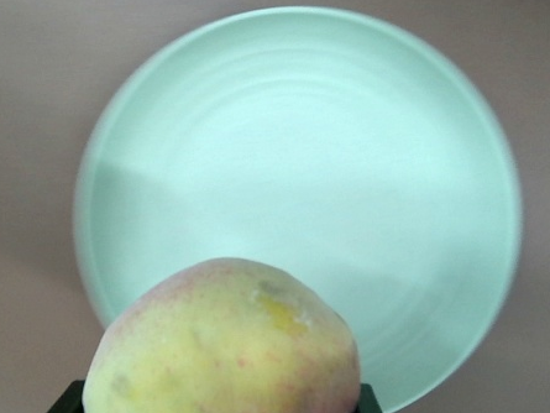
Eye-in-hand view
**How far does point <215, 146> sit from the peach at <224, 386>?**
~170 mm

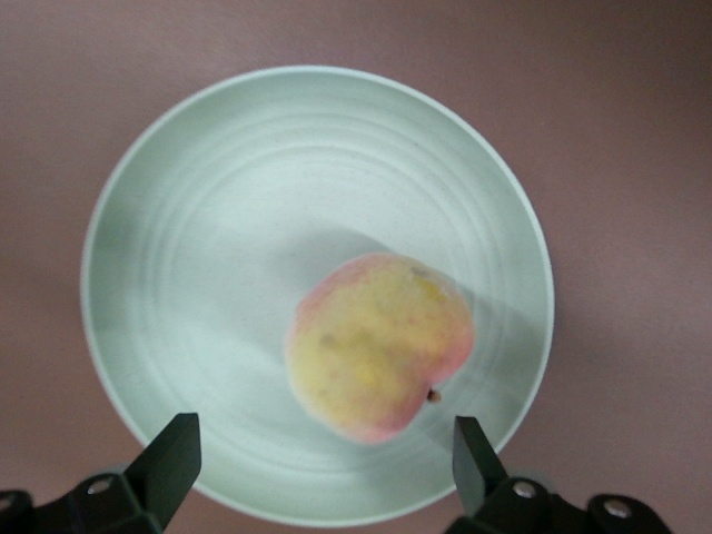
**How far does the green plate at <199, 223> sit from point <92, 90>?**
~89 mm

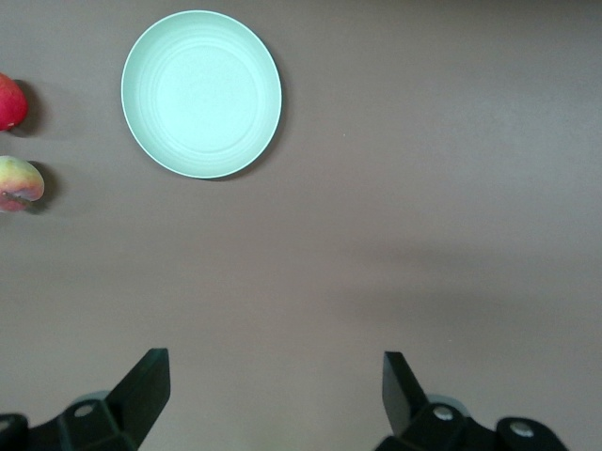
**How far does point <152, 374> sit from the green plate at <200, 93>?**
~481 mm

